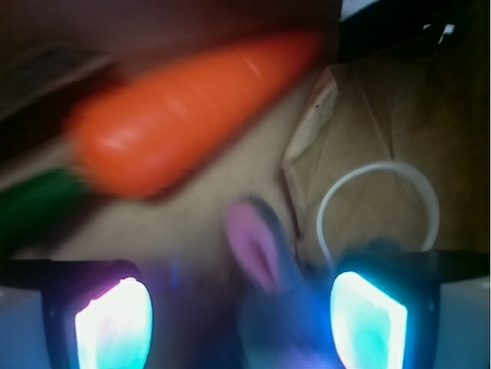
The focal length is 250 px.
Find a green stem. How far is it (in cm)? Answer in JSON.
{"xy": [35, 204], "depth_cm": 7.5}
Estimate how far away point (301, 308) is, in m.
0.10
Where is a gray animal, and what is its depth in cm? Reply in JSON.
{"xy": [279, 320], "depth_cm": 9.3}
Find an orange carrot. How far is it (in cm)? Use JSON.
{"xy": [183, 111], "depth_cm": 7.6}
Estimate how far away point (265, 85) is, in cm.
8.8
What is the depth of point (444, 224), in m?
0.10
